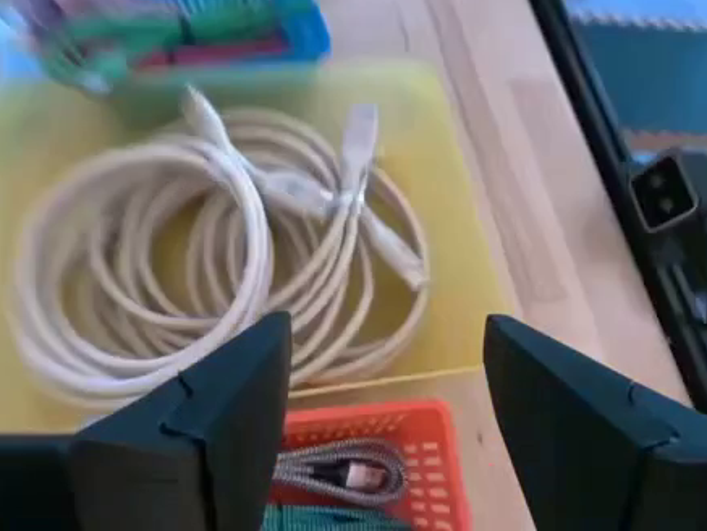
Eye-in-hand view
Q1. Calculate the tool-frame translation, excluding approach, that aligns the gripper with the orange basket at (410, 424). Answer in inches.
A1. 1.0 to the right, 4.5 down

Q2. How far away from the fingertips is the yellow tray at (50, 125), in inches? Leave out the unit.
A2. 11.0

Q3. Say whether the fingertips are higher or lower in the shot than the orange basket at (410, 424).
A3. higher

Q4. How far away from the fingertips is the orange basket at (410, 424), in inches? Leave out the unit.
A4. 6.5

